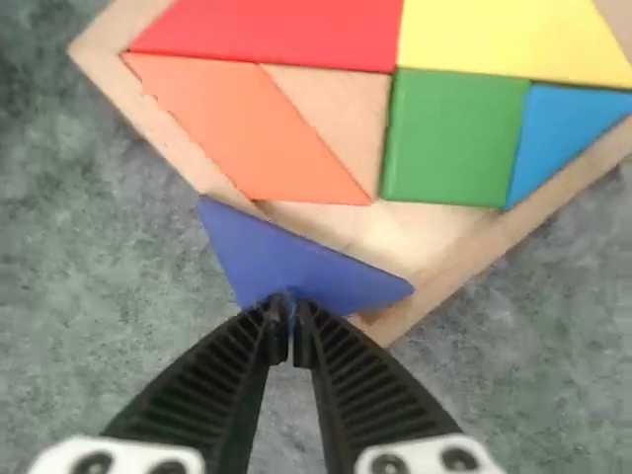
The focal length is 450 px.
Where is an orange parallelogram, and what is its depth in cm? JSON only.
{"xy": [257, 137], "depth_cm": 11.9}
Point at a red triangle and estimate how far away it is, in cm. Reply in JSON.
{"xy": [285, 30], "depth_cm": 11.2}
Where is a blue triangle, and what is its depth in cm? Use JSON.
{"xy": [568, 123], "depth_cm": 12.4}
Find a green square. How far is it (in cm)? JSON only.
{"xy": [449, 137], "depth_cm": 12.0}
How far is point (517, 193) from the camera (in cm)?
12.8
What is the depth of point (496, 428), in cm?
15.7
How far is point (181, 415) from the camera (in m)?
0.08
